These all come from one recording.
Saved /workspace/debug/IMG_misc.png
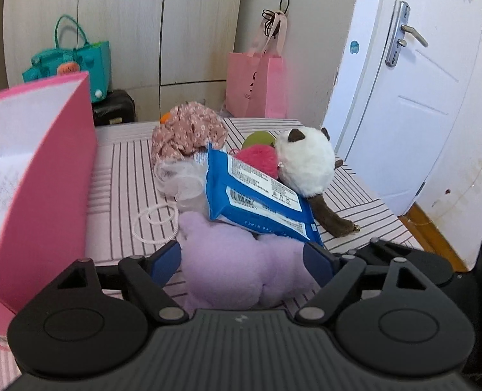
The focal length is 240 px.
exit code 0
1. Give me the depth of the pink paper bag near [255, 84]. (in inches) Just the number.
29.3
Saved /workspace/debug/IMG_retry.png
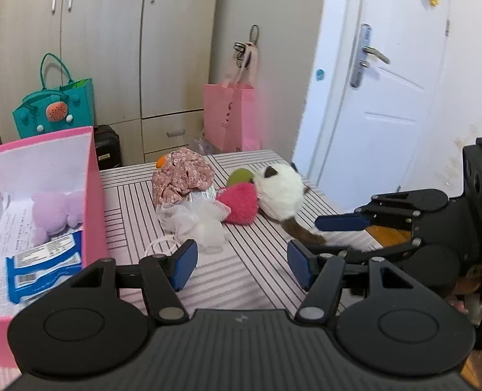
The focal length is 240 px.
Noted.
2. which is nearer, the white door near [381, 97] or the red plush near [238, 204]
red plush
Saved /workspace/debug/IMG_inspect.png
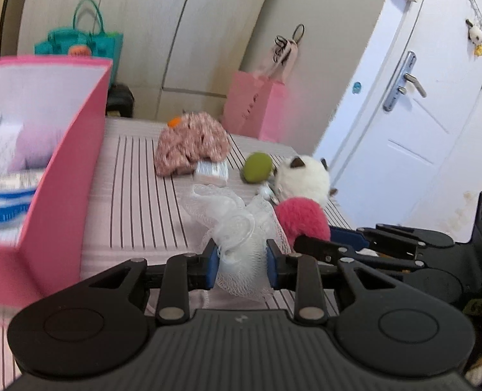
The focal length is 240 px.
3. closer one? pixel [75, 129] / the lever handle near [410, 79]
pixel [75, 129]
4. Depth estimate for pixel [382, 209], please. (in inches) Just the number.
40.1
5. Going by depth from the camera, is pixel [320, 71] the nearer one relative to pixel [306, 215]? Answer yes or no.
no
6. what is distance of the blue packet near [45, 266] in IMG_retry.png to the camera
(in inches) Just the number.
7.6
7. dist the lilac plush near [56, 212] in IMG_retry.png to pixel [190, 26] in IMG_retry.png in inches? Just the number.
39.6
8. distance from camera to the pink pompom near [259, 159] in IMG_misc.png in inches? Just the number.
10.1
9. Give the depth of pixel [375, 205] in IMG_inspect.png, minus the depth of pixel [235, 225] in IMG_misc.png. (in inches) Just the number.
30.8
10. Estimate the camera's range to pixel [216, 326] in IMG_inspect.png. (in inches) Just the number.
2.1
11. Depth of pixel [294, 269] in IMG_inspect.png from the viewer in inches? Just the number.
4.3
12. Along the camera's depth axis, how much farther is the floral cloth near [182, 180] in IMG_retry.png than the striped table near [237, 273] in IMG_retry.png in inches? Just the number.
2.5
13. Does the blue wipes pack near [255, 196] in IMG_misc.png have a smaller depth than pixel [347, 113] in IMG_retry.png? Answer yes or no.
yes
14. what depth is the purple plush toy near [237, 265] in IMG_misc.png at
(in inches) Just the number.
5.7
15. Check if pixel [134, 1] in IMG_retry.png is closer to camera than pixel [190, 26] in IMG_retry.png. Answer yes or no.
yes
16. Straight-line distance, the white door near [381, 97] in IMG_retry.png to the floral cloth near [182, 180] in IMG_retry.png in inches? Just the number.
32.1
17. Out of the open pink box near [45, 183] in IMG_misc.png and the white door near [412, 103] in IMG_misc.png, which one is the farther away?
white door
